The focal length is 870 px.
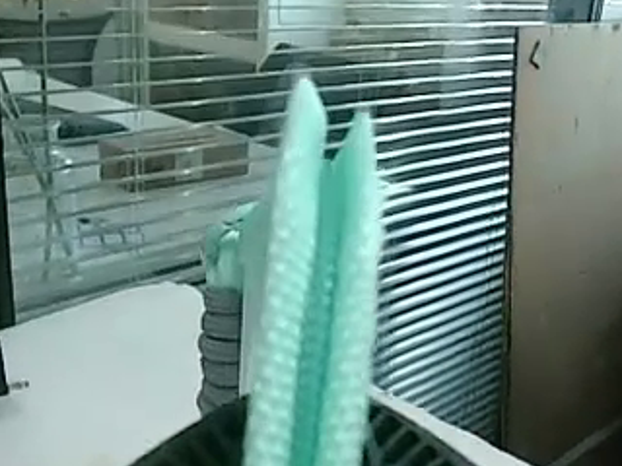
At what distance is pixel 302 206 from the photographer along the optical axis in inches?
4.85

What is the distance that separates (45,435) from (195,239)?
43.1cm

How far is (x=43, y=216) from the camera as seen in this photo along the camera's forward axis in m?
0.865

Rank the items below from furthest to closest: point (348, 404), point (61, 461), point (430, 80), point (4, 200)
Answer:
point (430, 80) > point (4, 200) > point (61, 461) > point (348, 404)

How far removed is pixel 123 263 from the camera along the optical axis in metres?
0.937

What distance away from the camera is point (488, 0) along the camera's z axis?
131.7 cm

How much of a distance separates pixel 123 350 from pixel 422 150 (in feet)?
2.195

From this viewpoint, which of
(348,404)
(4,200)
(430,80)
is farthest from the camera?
(430,80)

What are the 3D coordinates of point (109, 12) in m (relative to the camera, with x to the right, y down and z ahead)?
(-0.197, -0.216, 0.881)

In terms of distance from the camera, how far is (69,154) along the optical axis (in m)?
0.880

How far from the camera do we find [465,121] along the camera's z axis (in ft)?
4.366

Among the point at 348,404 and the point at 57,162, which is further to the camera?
the point at 57,162

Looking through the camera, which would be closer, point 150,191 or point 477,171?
point 150,191

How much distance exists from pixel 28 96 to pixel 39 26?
0.214 feet

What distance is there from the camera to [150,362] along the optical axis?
2.324 ft

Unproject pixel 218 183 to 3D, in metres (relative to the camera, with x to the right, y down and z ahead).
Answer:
(-0.106, -0.057, 1.019)

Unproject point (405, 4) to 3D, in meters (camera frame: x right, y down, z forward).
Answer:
(0.127, -0.306, 1.184)

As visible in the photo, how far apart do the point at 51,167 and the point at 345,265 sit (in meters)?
0.792

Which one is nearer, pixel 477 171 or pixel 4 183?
pixel 4 183

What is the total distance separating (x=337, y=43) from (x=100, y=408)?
62.6 cm

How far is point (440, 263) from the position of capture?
1.357m

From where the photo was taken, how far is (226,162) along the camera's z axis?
1021 millimetres

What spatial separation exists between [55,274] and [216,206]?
217mm
